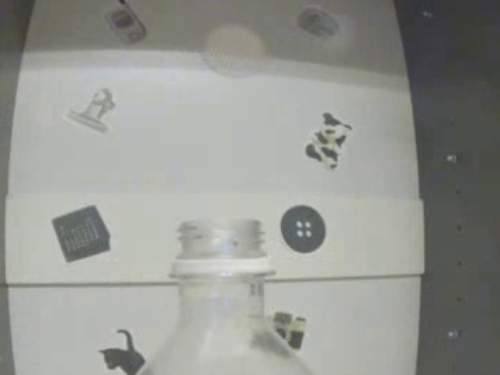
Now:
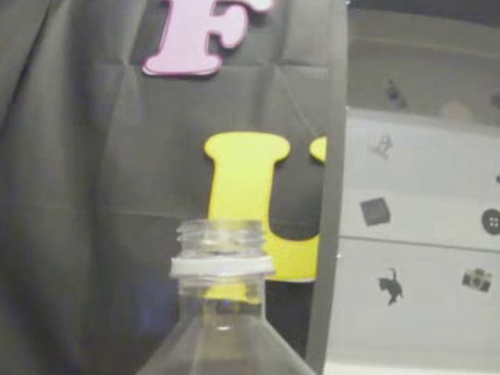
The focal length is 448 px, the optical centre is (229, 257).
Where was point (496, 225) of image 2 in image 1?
[308, 233]
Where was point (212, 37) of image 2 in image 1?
out of view
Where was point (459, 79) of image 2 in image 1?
out of view
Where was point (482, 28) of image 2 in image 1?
out of view
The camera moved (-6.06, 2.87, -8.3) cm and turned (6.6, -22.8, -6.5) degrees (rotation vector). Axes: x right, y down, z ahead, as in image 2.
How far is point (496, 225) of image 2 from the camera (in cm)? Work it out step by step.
In image 1: (308, 233)
Lens distortion: too large to triangulate
Depth by eye ≈ 18.9 cm
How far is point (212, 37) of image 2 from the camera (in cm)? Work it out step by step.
In image 1: out of view, so can't triangulate
Depth by eye ≈ 30.0 cm
